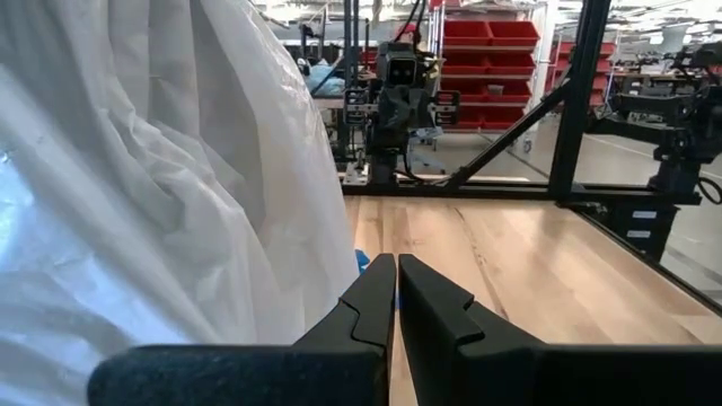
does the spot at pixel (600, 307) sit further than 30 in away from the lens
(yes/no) no
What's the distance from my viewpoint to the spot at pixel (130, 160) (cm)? I'd say 10.1 cm.
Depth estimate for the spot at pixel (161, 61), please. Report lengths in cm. I'd estimate 11.8 cm.
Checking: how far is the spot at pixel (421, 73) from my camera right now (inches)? Roughly 23.2 in from the viewpoint.
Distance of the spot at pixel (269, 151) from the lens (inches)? Approximately 6.7 in.
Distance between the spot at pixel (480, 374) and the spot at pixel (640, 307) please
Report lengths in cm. approx 46.9 cm
